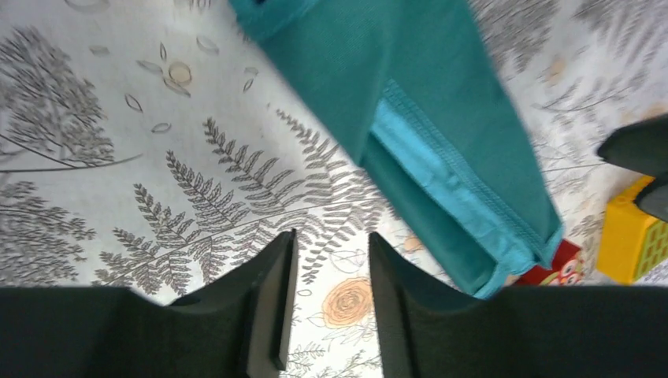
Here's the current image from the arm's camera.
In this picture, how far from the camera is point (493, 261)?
around 23.4 cm
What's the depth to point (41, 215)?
around 12.2 cm
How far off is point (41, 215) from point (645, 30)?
around 35.4 cm
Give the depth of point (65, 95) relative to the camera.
around 11.0 cm
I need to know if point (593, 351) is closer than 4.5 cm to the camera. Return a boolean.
true
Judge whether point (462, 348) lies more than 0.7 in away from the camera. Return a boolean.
true
